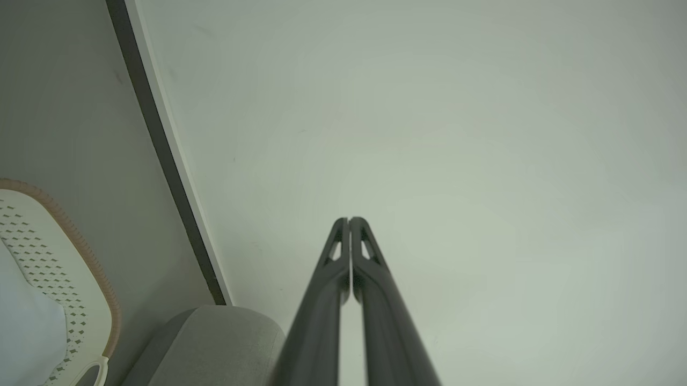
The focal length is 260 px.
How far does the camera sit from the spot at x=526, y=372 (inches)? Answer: 44.1 in
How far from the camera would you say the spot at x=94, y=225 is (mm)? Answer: 486 mm
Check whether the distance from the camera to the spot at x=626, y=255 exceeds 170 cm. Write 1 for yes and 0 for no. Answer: 0
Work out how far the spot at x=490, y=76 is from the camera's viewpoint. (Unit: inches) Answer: 21.1 in
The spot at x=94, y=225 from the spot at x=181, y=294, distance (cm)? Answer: 34.6 cm
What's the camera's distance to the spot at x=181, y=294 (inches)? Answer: 29.6 in
